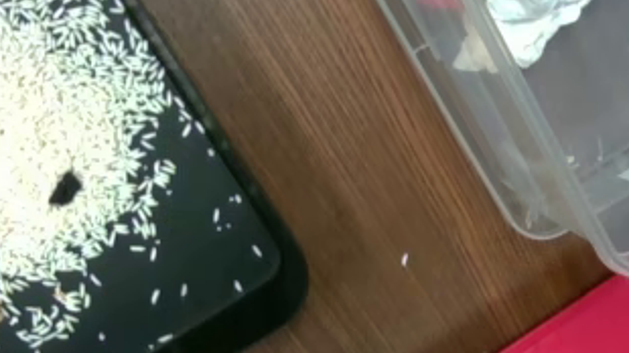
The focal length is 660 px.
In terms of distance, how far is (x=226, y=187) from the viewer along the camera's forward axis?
0.313m

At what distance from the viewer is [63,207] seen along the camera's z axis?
1.002 ft

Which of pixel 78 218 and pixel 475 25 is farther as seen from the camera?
pixel 78 218

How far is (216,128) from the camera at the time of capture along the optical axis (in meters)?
0.309

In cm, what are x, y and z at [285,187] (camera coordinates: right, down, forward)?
(-1.3, 0.6, 31.8)

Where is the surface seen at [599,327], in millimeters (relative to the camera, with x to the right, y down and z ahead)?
(157, 83, 346)

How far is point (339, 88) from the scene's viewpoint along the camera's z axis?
0.315 metres

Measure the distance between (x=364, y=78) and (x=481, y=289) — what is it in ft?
0.408

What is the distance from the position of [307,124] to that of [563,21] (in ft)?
0.427

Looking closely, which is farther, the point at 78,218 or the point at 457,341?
the point at 457,341

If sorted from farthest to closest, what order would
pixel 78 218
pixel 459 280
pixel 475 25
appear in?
pixel 459 280 > pixel 78 218 > pixel 475 25

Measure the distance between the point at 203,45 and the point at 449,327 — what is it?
18.5 centimetres

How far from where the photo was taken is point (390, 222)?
1.069ft

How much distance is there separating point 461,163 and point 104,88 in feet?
0.560

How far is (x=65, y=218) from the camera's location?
0.306 meters

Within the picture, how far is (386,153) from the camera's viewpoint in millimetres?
322

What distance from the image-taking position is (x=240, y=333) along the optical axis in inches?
12.62

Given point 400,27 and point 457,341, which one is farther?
point 457,341

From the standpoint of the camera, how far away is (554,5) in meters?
0.298

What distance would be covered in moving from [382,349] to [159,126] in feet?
0.509

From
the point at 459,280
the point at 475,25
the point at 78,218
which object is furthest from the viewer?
the point at 459,280

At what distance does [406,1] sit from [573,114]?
0.337ft

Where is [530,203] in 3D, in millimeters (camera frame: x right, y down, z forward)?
(110, 14, 326)
